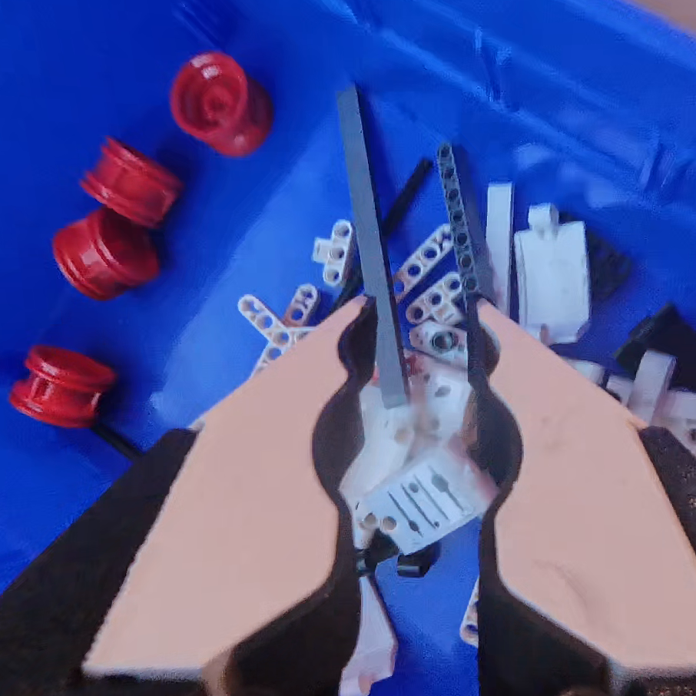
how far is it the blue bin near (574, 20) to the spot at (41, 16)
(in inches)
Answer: Somewhere around 6.7 inches.
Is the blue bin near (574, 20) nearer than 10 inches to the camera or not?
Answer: Yes.
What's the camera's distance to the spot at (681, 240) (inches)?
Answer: 6.0 inches from the camera.
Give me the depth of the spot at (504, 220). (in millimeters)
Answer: Estimated at 201 millimeters.
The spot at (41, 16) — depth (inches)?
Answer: About 8.2 inches from the camera.
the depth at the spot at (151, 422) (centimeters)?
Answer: 25.8 centimeters from the camera.
